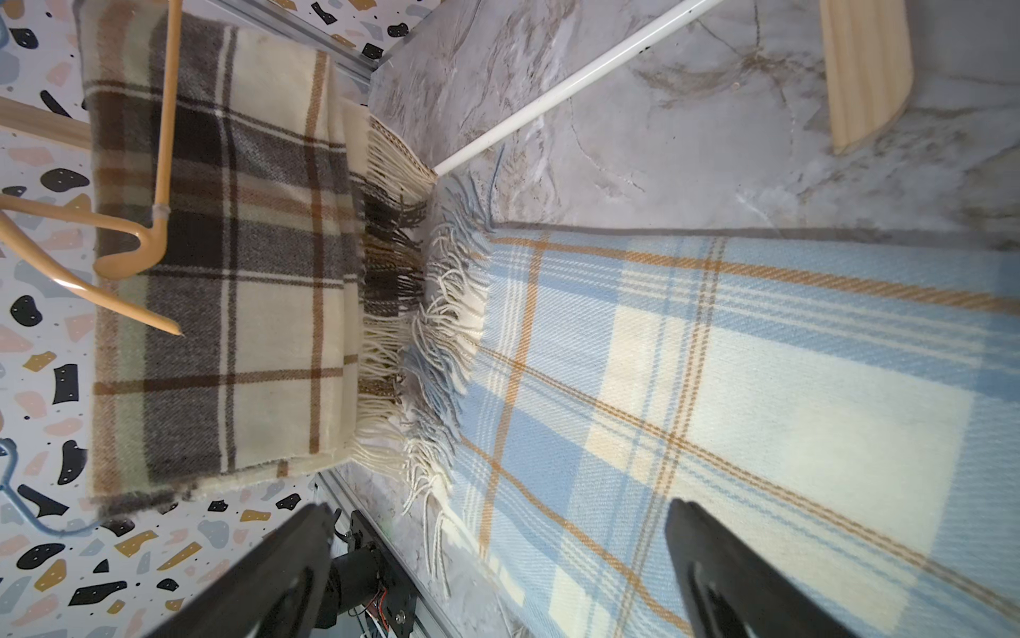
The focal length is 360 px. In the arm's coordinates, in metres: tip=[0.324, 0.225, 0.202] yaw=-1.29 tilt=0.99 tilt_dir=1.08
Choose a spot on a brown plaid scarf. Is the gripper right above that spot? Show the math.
Brown plaid scarf: at (285, 280)
Going straight down, the gripper lands at: (717, 446)
Error right in the picture: about -0.255 m
Error up in the picture: about 0.108 m
Picture right, in the arm's axes = (cos(yaw), sin(yaw)) = (cos(-1.29), sin(-1.29)) = (0.277, -0.961)
Picture up, in the arm's axes = (-sin(yaw), cos(yaw)) = (0.961, 0.277)
Move = error right * picture right + error up * picture up = -0.255 * (0.277, -0.961) + 0.108 * (0.961, 0.277) = (0.033, 0.275) m
New position = tip + move = (0.324, 0.225) + (0.033, 0.275) = (0.357, 0.500) m
Distance to move = sqrt(0.033^2 + 0.275^2) = 0.277 m
Lined up (within 0.02 m)? 0.277 >= 0.02, so no
